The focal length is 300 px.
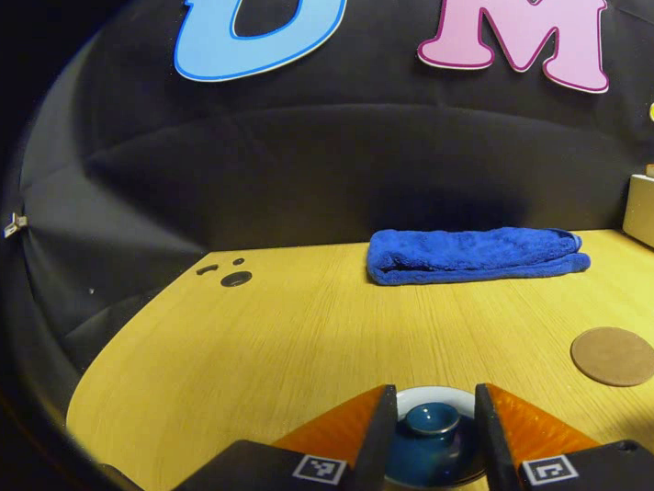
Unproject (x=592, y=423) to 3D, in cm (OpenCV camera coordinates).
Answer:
(17.1, 15.0, 11.0)

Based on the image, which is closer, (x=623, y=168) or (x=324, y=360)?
(x=324, y=360)

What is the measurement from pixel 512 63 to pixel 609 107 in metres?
0.23

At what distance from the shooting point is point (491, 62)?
333mm

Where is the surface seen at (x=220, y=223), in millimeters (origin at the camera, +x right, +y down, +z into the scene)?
(-229, -51, 601)

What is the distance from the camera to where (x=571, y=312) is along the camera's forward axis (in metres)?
0.25

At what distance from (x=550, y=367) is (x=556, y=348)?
0.03 meters

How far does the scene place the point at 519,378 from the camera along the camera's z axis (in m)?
0.19

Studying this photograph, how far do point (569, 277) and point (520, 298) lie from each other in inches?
4.58

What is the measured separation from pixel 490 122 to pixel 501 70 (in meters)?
0.11

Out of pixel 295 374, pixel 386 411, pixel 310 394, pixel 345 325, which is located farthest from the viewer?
pixel 345 325

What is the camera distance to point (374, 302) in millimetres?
377

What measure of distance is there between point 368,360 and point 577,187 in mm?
541

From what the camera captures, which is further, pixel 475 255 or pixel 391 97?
pixel 475 255

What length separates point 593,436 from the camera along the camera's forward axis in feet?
0.32

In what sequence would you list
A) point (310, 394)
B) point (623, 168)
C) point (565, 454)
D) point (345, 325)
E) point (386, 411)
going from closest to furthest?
point (565, 454) < point (386, 411) < point (310, 394) < point (345, 325) < point (623, 168)

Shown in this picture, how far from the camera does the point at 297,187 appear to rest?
20.75 inches

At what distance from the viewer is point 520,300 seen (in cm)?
30.7

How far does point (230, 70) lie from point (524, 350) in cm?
58.8

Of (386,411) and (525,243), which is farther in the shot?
(525,243)

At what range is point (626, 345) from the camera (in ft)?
0.53

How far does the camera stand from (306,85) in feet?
1.34

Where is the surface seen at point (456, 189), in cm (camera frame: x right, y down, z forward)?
(22.2, -11.5, 48.3)
